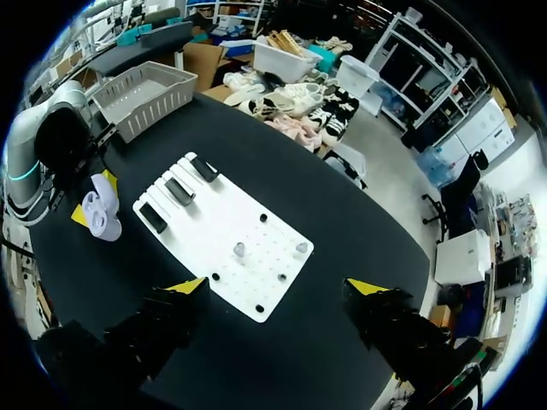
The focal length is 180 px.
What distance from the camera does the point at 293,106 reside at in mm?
735

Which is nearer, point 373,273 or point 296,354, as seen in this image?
point 296,354

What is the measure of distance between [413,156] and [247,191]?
285.9 cm

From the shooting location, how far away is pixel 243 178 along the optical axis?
328mm

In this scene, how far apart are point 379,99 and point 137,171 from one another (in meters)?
1.83

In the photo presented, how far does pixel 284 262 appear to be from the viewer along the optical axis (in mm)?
282

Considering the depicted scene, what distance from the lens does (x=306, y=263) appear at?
0.30 metres

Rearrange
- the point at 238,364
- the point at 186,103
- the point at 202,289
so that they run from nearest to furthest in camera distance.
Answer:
the point at 202,289
the point at 238,364
the point at 186,103

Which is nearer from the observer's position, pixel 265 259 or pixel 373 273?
pixel 265 259

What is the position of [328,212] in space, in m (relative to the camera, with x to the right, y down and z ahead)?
(0.101, -0.004, 0.346)

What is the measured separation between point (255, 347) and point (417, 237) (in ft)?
6.40

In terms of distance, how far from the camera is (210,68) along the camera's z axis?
1017mm

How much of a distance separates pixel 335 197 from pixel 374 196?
4.462 ft

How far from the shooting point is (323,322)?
10.40 inches

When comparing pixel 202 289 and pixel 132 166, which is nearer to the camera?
pixel 202 289

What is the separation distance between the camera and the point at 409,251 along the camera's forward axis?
14.68 inches

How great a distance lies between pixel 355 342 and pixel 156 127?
2.107 ft

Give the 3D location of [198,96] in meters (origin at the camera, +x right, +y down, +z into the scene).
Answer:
(-0.223, -0.334, 0.397)

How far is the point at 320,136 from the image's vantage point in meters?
0.66

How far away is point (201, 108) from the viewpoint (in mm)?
379

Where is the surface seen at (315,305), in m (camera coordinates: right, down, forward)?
(0.065, 0.154, 0.273)

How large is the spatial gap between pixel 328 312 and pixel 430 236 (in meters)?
2.12

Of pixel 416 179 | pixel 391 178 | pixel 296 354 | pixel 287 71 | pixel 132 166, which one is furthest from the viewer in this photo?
pixel 416 179
